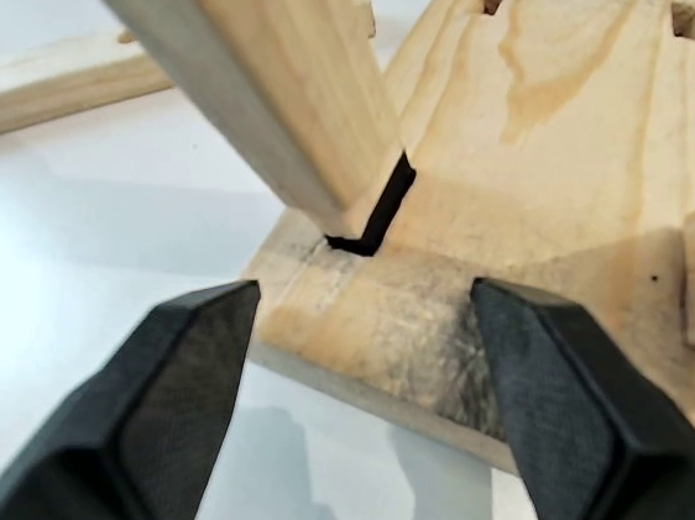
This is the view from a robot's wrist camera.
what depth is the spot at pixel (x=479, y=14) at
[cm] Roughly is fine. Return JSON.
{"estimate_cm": 16}

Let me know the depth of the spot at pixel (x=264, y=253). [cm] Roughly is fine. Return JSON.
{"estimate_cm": 11}

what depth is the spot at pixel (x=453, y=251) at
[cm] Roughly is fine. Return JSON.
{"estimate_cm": 10}

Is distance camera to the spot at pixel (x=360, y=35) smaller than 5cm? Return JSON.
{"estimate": false}

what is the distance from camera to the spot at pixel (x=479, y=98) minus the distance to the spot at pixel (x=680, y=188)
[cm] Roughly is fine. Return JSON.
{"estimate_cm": 3}

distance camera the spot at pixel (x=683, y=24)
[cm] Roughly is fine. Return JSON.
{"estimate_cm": 17}

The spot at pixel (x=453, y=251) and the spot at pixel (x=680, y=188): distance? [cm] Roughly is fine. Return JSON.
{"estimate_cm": 7}

